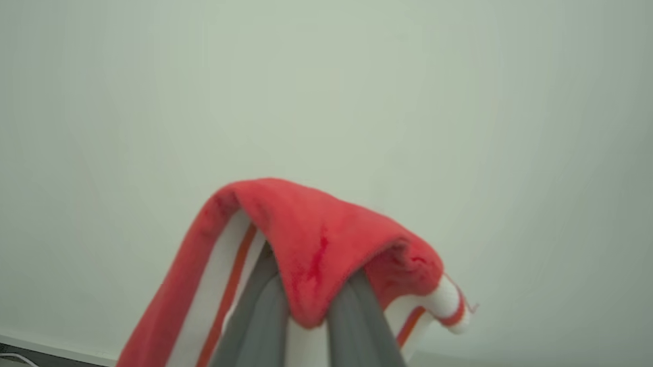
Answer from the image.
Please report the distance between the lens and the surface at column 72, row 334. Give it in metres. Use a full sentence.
The image puts the surface at column 72, row 334 at a depth of 0.657 meters.
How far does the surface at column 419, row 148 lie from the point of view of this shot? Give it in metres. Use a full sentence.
In camera coordinates, the surface at column 419, row 148 has a depth of 0.591 meters.
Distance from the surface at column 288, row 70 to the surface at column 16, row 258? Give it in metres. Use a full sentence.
A string stretched from the surface at column 16, row 258 to the surface at column 288, row 70 would measure 0.666 meters.
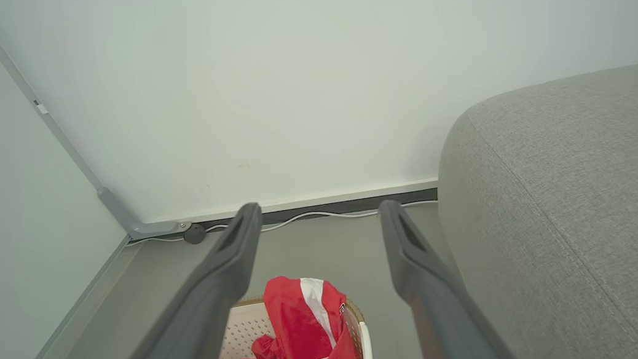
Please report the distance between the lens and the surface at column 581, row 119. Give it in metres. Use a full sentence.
The image puts the surface at column 581, row 119 at a depth of 0.329 meters.
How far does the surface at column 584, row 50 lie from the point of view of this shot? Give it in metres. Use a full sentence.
In camera coordinates, the surface at column 584, row 50 has a depth of 0.548 meters.
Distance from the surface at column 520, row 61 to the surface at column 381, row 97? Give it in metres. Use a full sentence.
A string stretched from the surface at column 381, row 97 to the surface at column 520, row 61 would measure 0.258 meters.
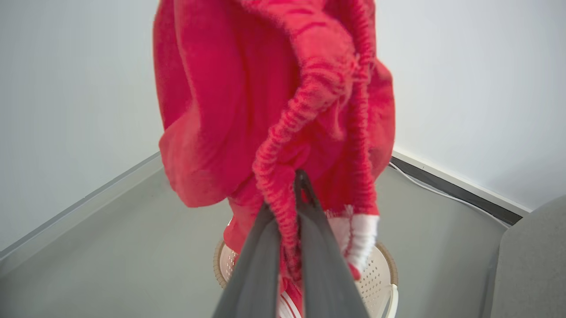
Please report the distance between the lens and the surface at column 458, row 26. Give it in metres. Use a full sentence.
The image puts the surface at column 458, row 26 at a depth of 0.409 meters.
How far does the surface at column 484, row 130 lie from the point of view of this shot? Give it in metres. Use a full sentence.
In camera coordinates, the surface at column 484, row 130 has a depth of 0.460 meters.
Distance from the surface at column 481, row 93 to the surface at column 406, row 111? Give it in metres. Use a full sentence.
A string stretched from the surface at column 406, row 111 to the surface at column 481, row 93 would measure 0.157 meters.
